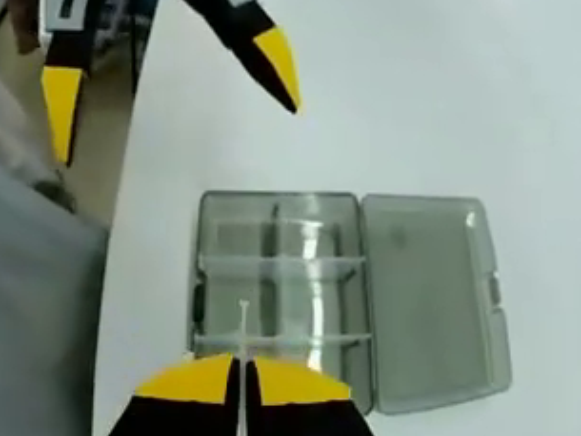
Are the camera and the box near column 280, row 294 separated by more than 70 cm? Answer: Nope
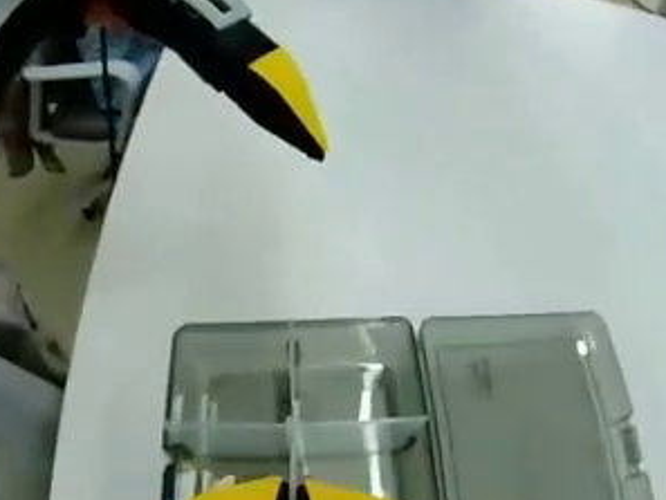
Are the camera and the box near column 225, row 406 separated by more than 10 cm? Answer: Yep
